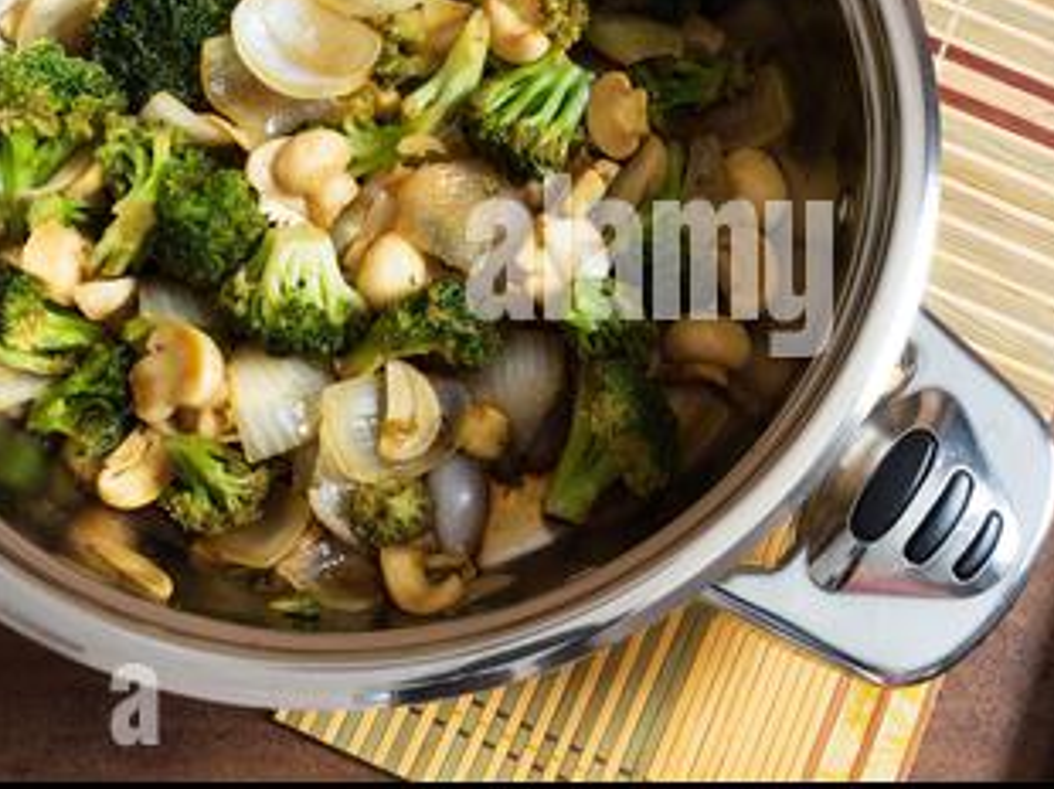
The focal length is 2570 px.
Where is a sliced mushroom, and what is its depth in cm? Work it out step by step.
Location: (178, 375)
Opposite edges: (141, 420), (209, 338)
Apparent span = √((209 − 141)² + (420 − 338)²) = 107 px
Physical span ≈ 2.5 cm
Depth = focal length × physical span / apparent span = 2570 × 2.5 / 107 = 60.0 cm
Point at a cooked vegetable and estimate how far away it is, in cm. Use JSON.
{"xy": [25, 117], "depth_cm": 61.3}
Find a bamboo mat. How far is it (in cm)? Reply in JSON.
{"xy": [987, 283], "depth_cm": 69.1}
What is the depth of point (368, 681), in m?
0.555
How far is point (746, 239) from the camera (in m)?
0.624
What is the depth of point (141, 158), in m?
0.620
